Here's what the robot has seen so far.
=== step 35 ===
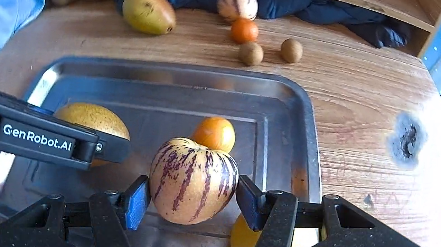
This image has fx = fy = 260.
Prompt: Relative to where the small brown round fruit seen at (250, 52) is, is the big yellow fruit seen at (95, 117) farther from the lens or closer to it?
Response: closer

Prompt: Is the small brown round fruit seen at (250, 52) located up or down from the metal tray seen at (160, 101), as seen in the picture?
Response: up

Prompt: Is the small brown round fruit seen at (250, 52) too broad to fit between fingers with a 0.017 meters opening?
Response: yes

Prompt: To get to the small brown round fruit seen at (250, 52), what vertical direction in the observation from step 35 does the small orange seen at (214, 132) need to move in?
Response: up

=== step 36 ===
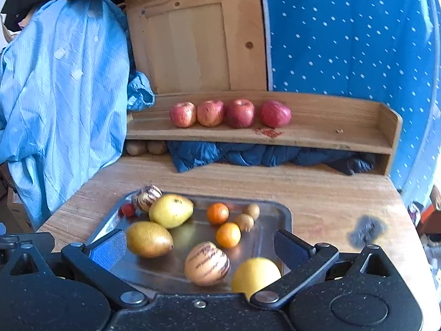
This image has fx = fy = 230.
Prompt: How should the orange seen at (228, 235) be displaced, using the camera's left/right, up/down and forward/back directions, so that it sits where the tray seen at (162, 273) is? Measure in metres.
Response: left: 0.088 meters, down: 0.051 meters, back: 0.014 meters

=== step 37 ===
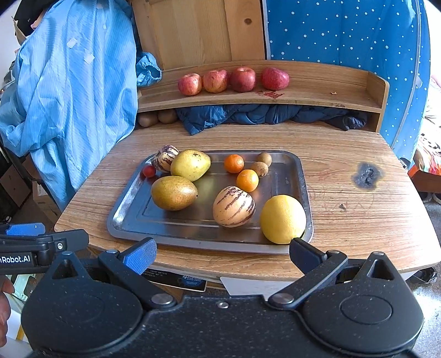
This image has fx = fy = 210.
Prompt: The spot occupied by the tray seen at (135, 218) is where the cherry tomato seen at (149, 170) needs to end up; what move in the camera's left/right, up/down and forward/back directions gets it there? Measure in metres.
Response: left: 0.004 meters, down: 0.080 meters, back: 0.056 meters

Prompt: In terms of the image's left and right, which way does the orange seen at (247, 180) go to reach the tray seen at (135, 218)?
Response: left

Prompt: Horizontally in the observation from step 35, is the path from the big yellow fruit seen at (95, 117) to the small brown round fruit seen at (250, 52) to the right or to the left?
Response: right

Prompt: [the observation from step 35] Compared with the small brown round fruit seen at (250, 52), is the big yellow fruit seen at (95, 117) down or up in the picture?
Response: down

